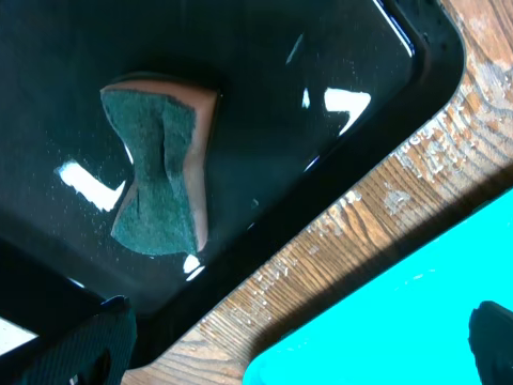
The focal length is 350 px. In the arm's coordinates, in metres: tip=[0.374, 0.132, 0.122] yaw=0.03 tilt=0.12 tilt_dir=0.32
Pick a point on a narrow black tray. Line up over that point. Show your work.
Narrow black tray: at (42, 57)
Spot straight below the gripper: (278, 164)
Offset right in the picture ≈ -0.118 m
Offset up in the picture ≈ 0.060 m
Picture right, in the arm's axes = (cos(yaw), sin(yaw)) = (cos(0.03), sin(0.03)) = (1.000, 0.030)
Picture up, in the arm's axes = (-sin(yaw), cos(yaw)) = (-0.030, 1.000)
Move = offset right × picture right + offset up × picture up = -0.118 × (1.000, 0.030) + 0.060 × (-0.030, 1.000) = (-0.120, 0.056) m
Goal = tip + move = (0.374, 0.132) + (-0.120, 0.056) = (0.254, 0.188) m
Distance to move = √((-0.120)² + 0.056²) = 0.132 m
Lined up before the move (within 0.02 m)? 0.132 ≥ 0.02, so no
